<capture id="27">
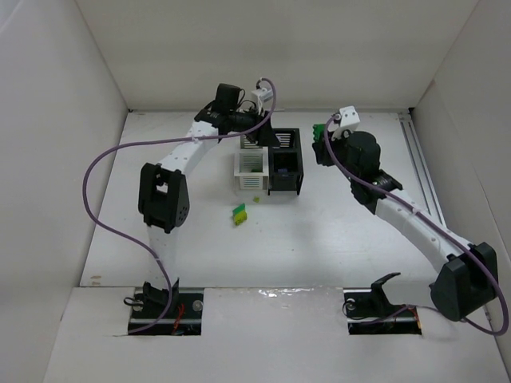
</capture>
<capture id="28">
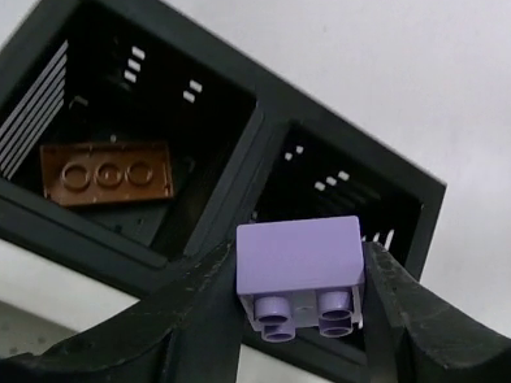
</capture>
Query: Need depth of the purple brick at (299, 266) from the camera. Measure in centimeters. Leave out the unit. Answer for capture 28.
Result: 12.3
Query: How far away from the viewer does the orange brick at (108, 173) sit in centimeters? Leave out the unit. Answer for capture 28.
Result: 28.2
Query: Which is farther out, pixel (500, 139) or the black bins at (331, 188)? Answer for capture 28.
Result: pixel (500, 139)
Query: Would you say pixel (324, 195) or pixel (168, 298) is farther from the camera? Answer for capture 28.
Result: pixel (324, 195)
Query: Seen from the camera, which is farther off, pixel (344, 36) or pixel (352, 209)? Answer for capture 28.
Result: pixel (344, 36)
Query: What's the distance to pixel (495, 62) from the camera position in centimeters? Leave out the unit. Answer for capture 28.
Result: 45.8
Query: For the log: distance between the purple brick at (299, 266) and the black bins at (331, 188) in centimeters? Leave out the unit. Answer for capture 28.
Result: 15.7
